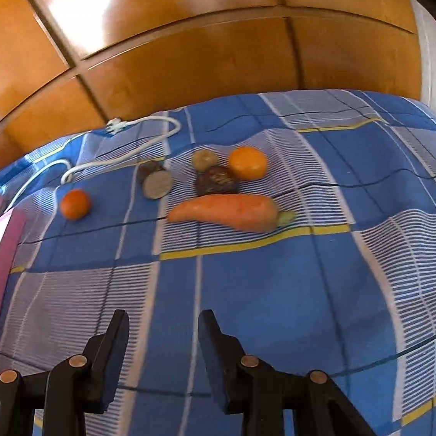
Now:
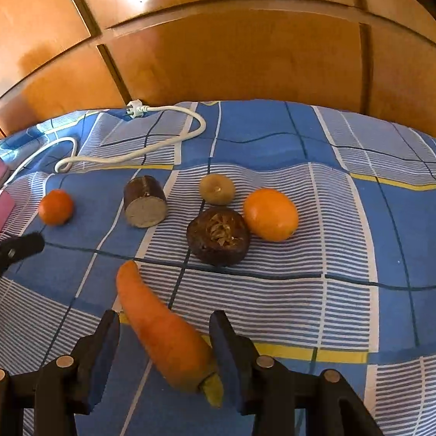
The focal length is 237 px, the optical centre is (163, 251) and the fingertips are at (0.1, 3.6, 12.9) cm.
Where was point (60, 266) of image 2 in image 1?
[93, 244]
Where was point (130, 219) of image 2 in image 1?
[146, 193]
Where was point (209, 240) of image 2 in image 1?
[213, 183]
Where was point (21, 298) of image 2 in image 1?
[60, 280]
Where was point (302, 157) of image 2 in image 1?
[259, 128]
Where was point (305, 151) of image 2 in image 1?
[261, 123]
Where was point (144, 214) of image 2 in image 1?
[156, 187]
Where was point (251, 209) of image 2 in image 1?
[234, 161]
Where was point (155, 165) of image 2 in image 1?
[150, 159]
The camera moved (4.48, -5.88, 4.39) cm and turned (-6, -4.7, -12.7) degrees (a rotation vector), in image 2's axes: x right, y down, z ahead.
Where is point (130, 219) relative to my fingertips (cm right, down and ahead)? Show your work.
Same point in image 1: (146, 193)
Lens distortion: small
Without the rotation = (146, 193) rotated by (6, 4.7, 12.7) degrees = (181, 166)
Shift in y = 166 - 219 = -53 px
Pixels from centre = 166 - 251 = -85 px
Depth = (focal length * move down - pixels from centre * move ahead) / shift = (237 * (-5.88) - (-85) * 4.39) / (-53) = (-1393.56 - (-373.15)) / (-53) = -1020.41 / (-53) = 19.3 cm
Right of the camera = (x - centre x) * depth / focal length = (130 - 163) * 19.3 / 237 = -2.7 cm
Down from the camera = (y - centre y) * depth / focal length = (219 - 251) * 19.3 / 237 = -2.6 cm
Offset = (right, down, depth) - fingertips = (-2.7, -2.6, 19.3) - (0.1, 3.6, 12.9) = (-2.8, -6.2, 6.4) cm
Between the fingers? no
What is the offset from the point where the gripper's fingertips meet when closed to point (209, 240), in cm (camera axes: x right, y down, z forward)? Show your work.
Same point in image 1: (213, 183)
Lens distortion: small
Without the rotation = (213, 183) rotated by (6, 4.7, 12.7) degrees = (253, 169)
Shift in y = 169 - 240 = -71 px
Pixels from centre = 169 - 251 = -82 px
Depth = (focal length * move down - pixels from centre * move ahead) / shift = (237 * (-5.88) - (-82) * 4.39) / (-71) = (-1393.56 - (-359.98)) / (-71) = -1033.58 / (-71) = 14.6 cm
Right of the camera = (x - centre x) * depth / focal length = (209 - 163) * 14.6 / 237 = 2.8 cm
Down from the camera = (y - centre y) * depth / focal length = (240 - 251) * 14.6 / 237 = -0.7 cm
Offset = (right, down, depth) - fingertips = (2.8, -0.7, 14.6) - (0.1, 3.6, 12.9) = (2.7, -4.3, 1.7) cm
Between the fingers? no
